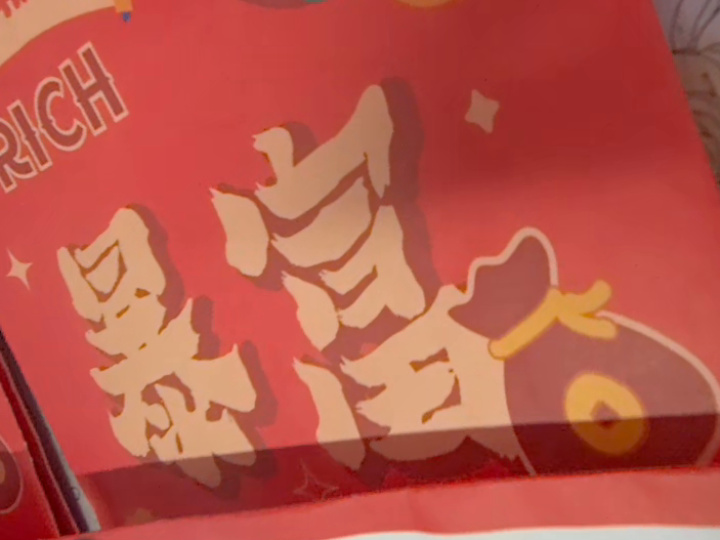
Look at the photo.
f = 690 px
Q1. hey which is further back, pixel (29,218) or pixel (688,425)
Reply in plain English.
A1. Of pixel (29,218) and pixel (688,425), the more remote from the camera is pixel (29,218).

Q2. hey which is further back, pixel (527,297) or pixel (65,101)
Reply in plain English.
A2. Of pixel (527,297) and pixel (65,101), the more remote from the camera is pixel (65,101).

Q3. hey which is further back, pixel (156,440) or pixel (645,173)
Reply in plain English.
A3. Of pixel (156,440) and pixel (645,173), the more remote from the camera is pixel (156,440).

